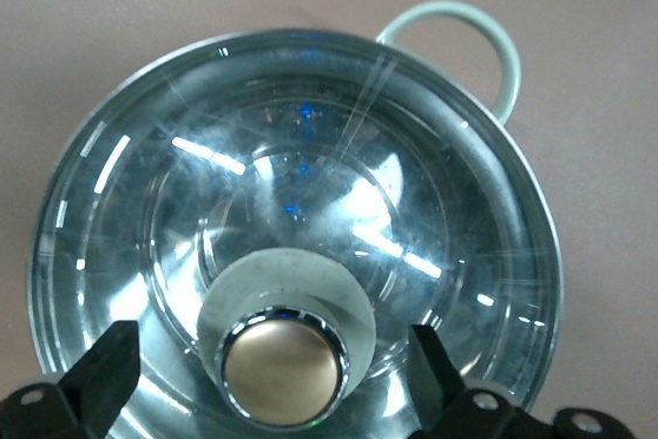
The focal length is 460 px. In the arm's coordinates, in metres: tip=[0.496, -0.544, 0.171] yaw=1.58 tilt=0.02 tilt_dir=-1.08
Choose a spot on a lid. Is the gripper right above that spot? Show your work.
Lid: at (324, 145)
Spot straight below the gripper: (274, 347)
Offset right in the image ≈ 0.023 m
Offset up in the image ≈ 0.069 m
Image right, in the arm's axes = (cos(yaw), sin(yaw)) = (cos(1.58), sin(1.58)) = (-0.009, 1.000)
Image up, in the arm's axes = (-sin(yaw), cos(yaw)) = (-1.000, -0.009)
Move = offset right × image right + offset up × image up = 0.023 × (-0.009, 1.000) + 0.069 × (-1.000, -0.009) = (-0.069, 0.022) m
Target = tip + move = (0.496, -0.544) + (-0.069, 0.022) = (0.427, -0.522) m
Length of the move = √((-0.069)² + 0.022²) = 0.072 m
Lined up (within 0.02 m)? 0.072 ≥ 0.02, so no
